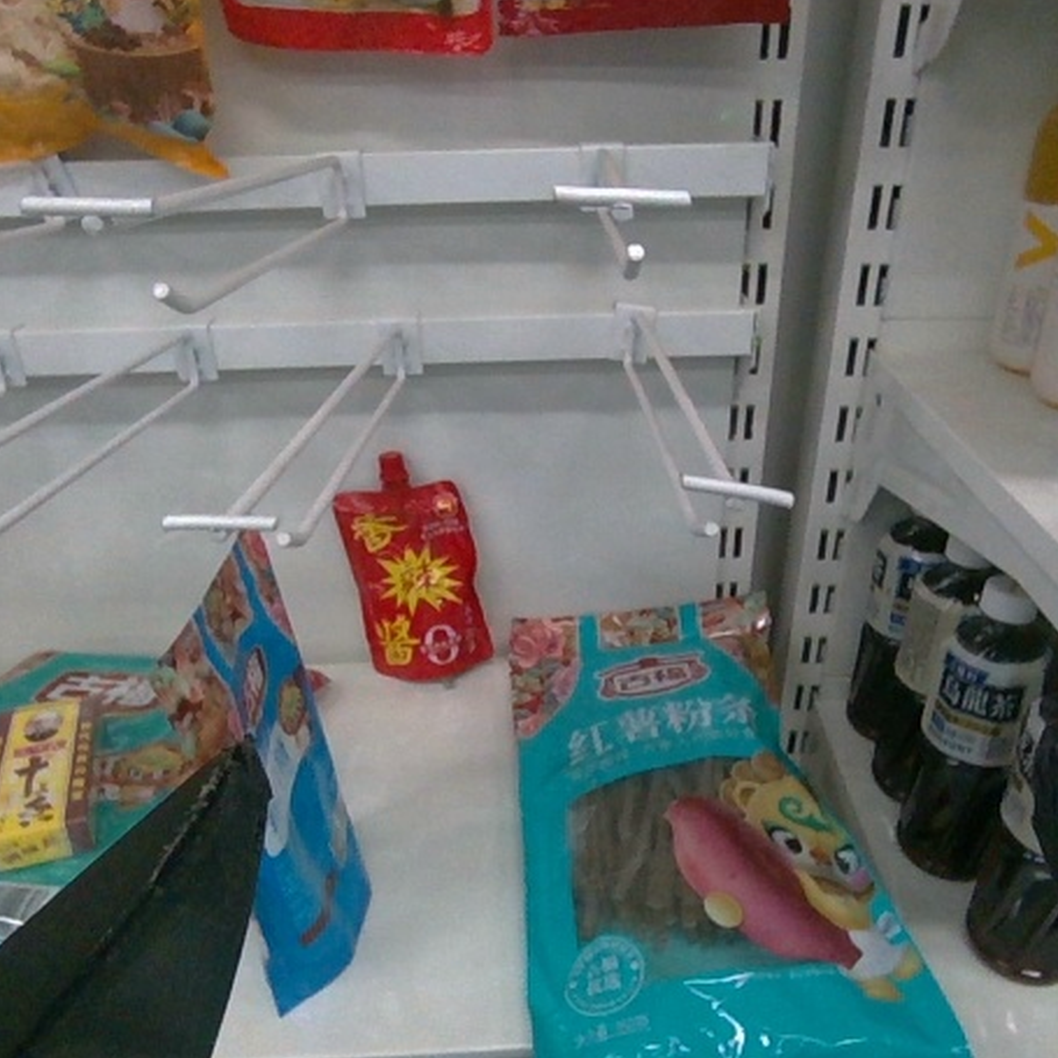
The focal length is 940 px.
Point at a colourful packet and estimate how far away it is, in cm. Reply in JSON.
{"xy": [408, 538], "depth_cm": 68.5}
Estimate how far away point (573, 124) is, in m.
0.56
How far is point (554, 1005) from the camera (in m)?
0.46
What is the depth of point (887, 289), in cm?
62.4
